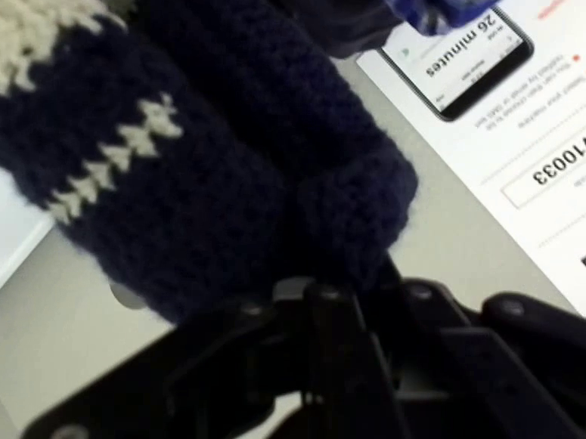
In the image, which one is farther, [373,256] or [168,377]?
[373,256]

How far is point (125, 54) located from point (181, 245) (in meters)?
0.051

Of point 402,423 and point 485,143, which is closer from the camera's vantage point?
point 402,423

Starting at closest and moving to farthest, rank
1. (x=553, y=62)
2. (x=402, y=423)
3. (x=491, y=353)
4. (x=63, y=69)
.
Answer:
1. (x=402, y=423)
2. (x=491, y=353)
3. (x=63, y=69)
4. (x=553, y=62)

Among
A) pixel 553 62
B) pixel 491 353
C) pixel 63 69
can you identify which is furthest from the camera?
pixel 553 62

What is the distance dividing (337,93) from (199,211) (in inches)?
2.03

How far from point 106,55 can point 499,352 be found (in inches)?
4.32

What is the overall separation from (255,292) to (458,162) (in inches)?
21.97

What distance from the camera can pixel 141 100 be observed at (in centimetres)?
13.7

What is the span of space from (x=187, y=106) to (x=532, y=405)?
100 mm

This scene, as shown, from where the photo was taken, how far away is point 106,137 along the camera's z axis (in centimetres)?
13.6

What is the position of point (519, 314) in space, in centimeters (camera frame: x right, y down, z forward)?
(4.7, 2.0, 12.2)

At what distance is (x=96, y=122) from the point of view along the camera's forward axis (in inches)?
5.32

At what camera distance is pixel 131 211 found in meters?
0.140

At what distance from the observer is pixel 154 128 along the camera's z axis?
0.453 ft

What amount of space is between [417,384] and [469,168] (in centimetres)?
57.7

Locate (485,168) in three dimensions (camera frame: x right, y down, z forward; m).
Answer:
(0.217, -0.058, 0.655)

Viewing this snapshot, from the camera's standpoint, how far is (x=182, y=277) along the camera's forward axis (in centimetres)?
14.5

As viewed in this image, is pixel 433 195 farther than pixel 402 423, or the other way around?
pixel 433 195

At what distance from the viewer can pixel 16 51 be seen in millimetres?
130

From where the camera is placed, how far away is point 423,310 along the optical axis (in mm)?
125

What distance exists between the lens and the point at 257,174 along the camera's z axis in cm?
14.6

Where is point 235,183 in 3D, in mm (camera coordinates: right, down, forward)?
(-15, -10, 144)
